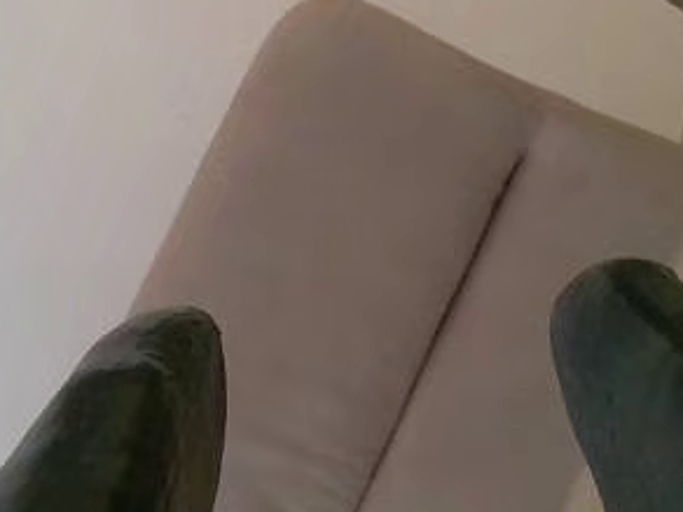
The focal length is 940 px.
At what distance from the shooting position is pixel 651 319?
87 mm

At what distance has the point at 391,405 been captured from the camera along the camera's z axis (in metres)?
0.715

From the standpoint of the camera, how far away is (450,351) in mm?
723

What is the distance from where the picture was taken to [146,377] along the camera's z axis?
7.7 cm

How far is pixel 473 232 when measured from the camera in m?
0.739

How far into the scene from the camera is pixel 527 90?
2.544ft

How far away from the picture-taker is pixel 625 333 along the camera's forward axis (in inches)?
3.58

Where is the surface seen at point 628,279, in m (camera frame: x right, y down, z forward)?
(0.030, 0.003, 0.100)

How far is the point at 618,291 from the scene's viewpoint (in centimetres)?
9.7

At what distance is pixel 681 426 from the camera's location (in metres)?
0.077
